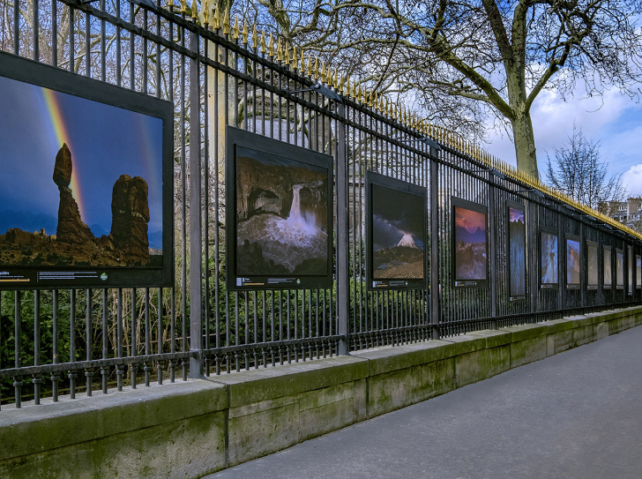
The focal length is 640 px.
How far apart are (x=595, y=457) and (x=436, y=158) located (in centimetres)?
448

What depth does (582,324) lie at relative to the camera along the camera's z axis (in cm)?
1442

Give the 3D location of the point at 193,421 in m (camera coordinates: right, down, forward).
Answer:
(-0.82, 1.17, 4.09)

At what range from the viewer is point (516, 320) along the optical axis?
11320mm

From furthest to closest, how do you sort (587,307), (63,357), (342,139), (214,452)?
(587,307)
(342,139)
(63,357)
(214,452)

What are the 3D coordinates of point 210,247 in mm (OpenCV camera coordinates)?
(-1367, 98, 7871)

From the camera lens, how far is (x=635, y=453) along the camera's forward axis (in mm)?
4938

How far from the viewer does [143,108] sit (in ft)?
13.4

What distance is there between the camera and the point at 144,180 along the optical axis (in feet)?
13.4

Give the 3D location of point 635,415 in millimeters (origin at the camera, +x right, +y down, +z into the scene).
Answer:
(3149, 1767, 6383)

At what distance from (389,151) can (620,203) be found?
34.6 metres

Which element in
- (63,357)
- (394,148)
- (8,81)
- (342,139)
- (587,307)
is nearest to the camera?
(8,81)

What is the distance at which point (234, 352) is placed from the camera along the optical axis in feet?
16.2

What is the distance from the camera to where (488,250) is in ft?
32.9

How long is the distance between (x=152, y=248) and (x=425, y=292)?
15.3 ft

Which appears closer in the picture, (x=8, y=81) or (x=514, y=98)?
(x=8, y=81)

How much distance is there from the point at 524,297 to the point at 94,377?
26.2 feet

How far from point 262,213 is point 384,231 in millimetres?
2206

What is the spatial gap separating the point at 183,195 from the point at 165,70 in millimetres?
8686

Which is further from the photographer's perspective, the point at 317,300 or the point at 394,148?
the point at 394,148

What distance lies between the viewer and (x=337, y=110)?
6.35 m

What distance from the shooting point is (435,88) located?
15773mm

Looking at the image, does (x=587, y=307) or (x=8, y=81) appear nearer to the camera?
(x=8, y=81)
